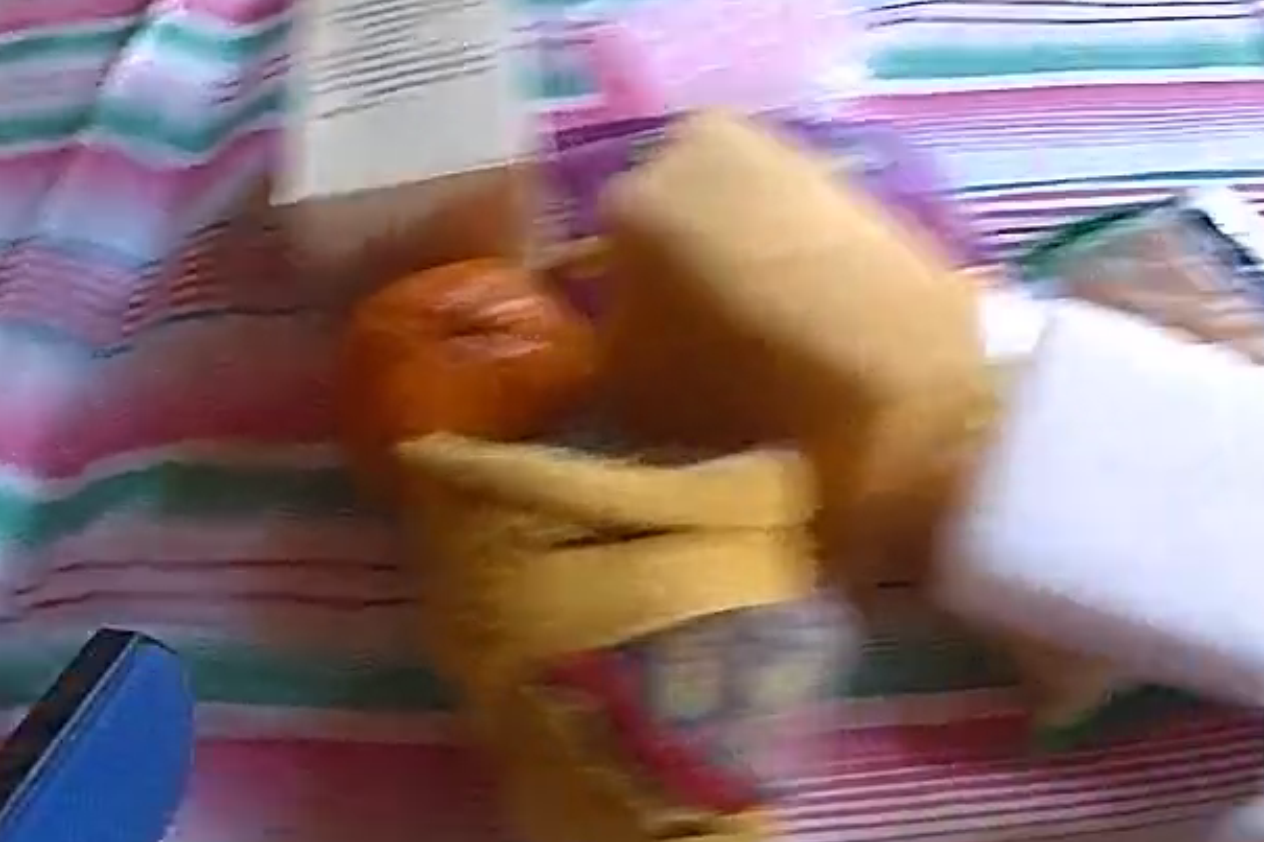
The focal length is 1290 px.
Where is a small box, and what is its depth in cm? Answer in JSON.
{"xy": [412, 107], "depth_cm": 25.9}
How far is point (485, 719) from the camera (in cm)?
18.1
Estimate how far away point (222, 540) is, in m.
0.242
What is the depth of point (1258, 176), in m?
0.313
